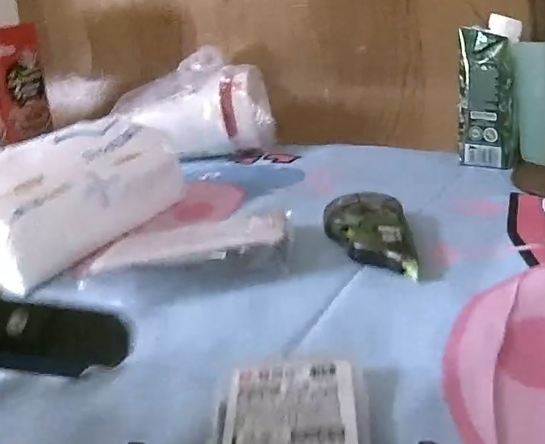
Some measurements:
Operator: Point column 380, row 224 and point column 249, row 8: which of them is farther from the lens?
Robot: point column 249, row 8
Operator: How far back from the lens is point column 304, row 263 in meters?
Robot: 0.311 metres
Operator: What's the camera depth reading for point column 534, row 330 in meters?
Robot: 0.214 metres
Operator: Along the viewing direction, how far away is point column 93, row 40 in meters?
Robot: 0.717 metres
